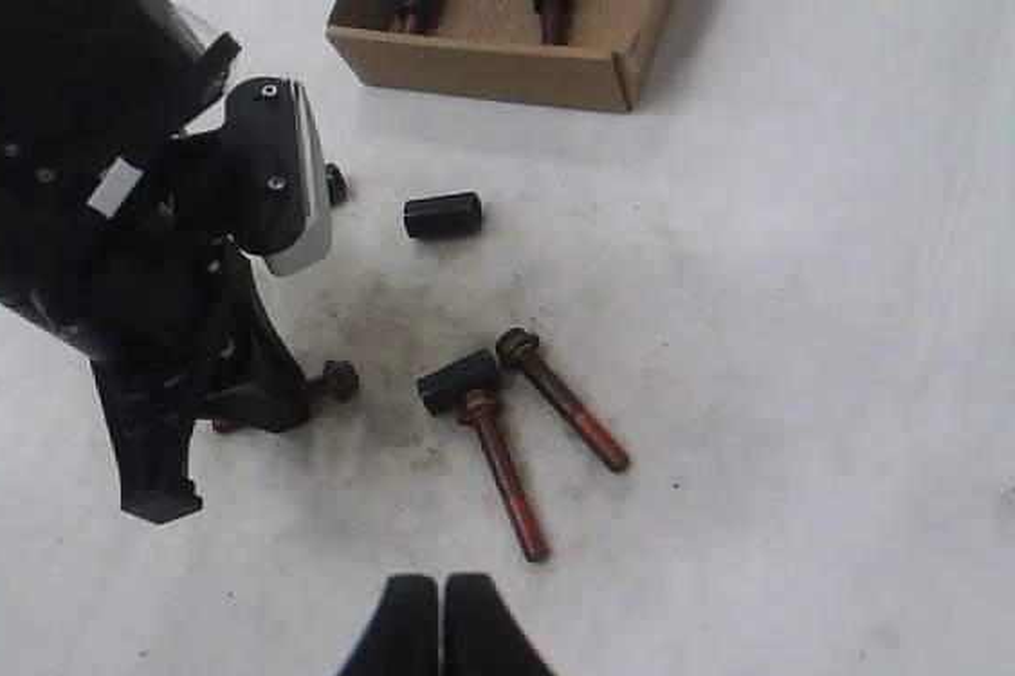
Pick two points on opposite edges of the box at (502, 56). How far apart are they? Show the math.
Real span ~ 15.5 cm
Edges: (341, 56), (651, 56)
Span in pixels = 651 - 341 = 310 px
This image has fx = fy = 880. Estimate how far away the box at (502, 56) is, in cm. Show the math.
Depth = focal length * real span / span in pixels = 880 * 15.5 / 310 = 44.0 cm
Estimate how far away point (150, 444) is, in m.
0.302
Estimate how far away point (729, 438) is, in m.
0.338
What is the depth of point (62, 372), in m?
0.470
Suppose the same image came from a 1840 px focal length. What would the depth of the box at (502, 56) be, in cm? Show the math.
Depth = focal length * real span / span in pixels = 1840 * 15.5 / 310 = 92.0 cm
